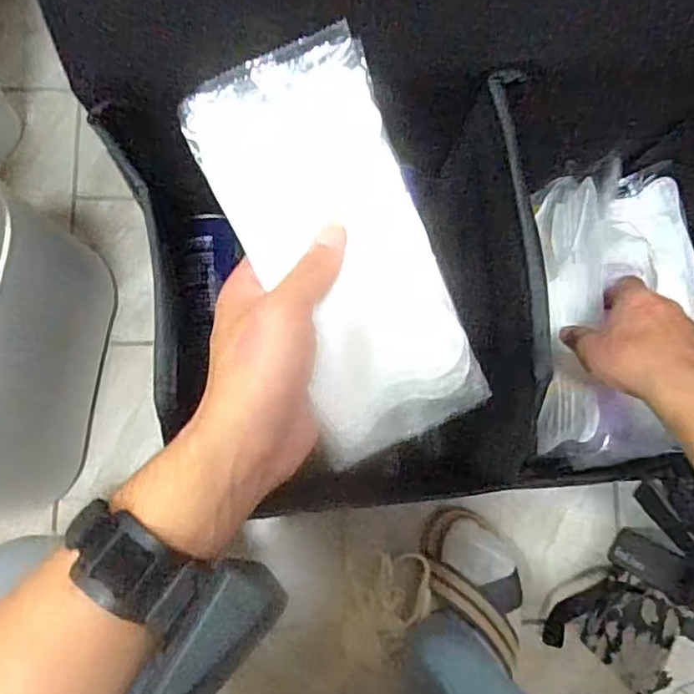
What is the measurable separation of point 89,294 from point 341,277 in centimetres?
35.7

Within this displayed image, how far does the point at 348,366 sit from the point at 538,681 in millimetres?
501

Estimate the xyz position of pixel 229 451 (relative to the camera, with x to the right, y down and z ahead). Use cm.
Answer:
(-5.4, 4.8, 27.2)

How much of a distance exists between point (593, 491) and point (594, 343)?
10.40 inches

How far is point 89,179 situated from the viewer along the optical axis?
2.231ft

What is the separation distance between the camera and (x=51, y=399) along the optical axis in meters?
0.511

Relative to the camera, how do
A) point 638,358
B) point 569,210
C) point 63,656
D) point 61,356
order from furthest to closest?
point 569,210 > point 61,356 > point 638,358 > point 63,656

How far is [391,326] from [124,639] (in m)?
0.200

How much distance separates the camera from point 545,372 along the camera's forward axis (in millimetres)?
404

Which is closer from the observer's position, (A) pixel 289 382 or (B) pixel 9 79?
(A) pixel 289 382

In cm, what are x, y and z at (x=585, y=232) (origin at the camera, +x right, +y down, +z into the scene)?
(22.7, -10.9, 57.0)

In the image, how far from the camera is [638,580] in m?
0.579

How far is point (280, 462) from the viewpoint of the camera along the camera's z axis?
293mm

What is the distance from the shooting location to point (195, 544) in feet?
0.911

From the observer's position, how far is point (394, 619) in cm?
58.6

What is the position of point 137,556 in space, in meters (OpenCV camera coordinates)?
(-0.093, 0.093, 0.259)

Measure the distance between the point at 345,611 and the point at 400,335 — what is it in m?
0.402

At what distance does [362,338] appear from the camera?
323 mm

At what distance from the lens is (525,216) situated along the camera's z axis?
420 millimetres

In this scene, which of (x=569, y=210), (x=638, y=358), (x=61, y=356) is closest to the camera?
(x=638, y=358)

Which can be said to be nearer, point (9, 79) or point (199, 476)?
point (199, 476)

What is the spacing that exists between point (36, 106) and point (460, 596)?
0.692 metres

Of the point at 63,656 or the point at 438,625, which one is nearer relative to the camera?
the point at 63,656
